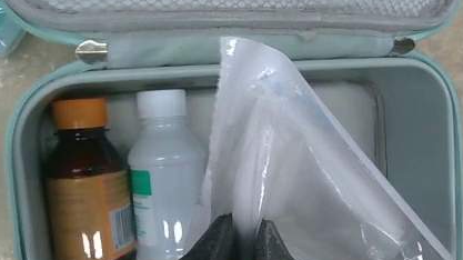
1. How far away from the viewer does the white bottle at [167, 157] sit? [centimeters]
24.4
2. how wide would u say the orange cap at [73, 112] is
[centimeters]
1.6
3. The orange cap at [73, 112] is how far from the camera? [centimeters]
22.9
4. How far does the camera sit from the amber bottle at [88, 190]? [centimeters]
22.8
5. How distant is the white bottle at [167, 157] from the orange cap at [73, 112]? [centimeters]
5.4
